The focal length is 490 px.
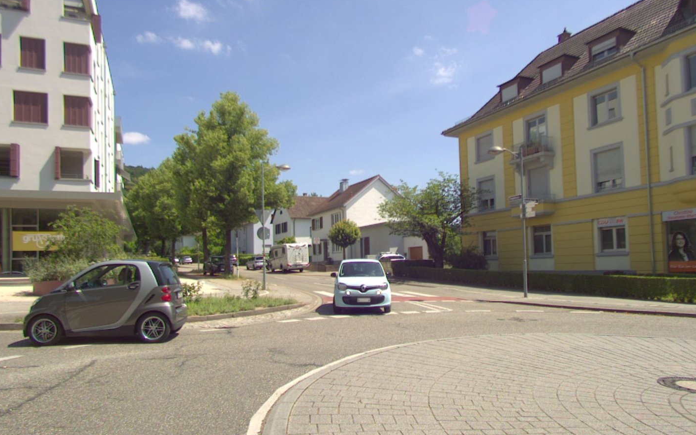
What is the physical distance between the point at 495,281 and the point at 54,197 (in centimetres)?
2250

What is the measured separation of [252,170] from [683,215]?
25.1 m

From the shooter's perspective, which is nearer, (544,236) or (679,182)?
(679,182)

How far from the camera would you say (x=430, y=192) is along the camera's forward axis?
3024 centimetres

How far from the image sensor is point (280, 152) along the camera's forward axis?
1478 inches

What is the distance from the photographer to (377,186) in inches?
2186

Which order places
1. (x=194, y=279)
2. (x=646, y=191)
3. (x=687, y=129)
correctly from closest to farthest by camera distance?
(x=194, y=279) < (x=687, y=129) < (x=646, y=191)

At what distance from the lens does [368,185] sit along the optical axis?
180 feet

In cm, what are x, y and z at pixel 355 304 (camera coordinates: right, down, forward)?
(21, 240, 1375)

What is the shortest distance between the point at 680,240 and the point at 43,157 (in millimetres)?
31710

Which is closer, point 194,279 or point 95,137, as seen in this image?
point 194,279

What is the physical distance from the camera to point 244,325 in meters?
12.4

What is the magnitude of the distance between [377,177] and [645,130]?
33756 mm

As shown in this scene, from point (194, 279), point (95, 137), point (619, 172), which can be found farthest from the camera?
point (95, 137)

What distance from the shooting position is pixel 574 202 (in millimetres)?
26783

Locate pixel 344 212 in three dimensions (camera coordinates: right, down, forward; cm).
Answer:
(-40, -48, 5382)

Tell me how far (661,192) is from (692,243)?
2.56 meters

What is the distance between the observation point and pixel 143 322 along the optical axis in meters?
8.90

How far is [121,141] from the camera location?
159 ft

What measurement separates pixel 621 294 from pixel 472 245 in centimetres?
1661

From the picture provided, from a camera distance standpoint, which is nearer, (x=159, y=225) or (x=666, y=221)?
(x=666, y=221)

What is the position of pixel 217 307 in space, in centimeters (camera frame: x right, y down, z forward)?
(-363, 246, 1359)

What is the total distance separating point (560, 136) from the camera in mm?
27915
